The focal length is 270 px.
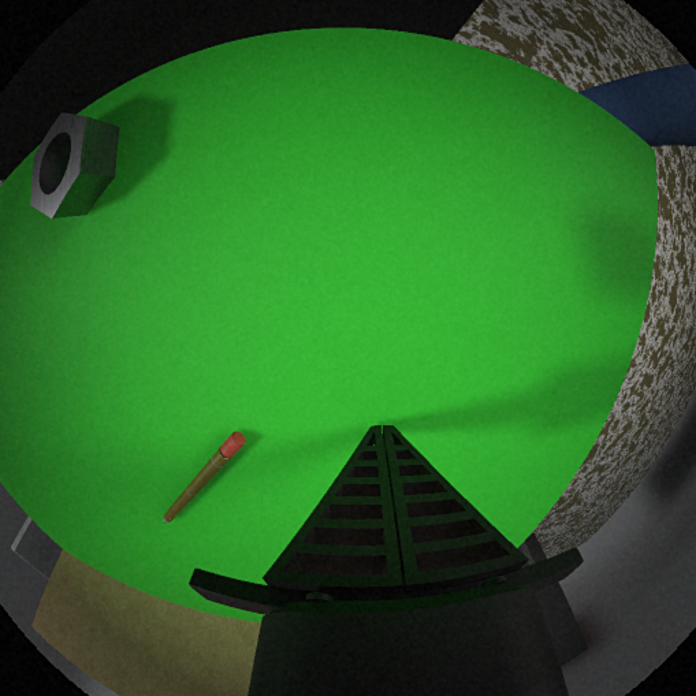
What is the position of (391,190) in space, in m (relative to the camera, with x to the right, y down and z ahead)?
(0.013, -0.050, 0.076)

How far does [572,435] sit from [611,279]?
10.4 centimetres

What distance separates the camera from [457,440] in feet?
0.40

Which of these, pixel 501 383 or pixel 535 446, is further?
pixel 535 446

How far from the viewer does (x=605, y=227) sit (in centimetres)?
7.8

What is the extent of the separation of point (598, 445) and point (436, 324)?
2.23 m

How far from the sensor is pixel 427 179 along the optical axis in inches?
2.92

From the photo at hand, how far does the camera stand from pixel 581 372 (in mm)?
110

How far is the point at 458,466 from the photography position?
0.13 meters

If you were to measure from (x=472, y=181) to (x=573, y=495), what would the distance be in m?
2.80

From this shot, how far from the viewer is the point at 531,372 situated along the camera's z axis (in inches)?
4.22

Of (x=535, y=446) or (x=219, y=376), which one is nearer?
(x=219, y=376)

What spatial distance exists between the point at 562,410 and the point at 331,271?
147mm

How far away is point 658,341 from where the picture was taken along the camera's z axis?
95.4 centimetres

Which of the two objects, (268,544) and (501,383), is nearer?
(501,383)

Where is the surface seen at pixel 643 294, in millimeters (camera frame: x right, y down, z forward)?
(177, -33, 92)

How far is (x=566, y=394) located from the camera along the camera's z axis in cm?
11.5

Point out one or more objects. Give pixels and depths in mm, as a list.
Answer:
- pen [207, 473]: 114 mm
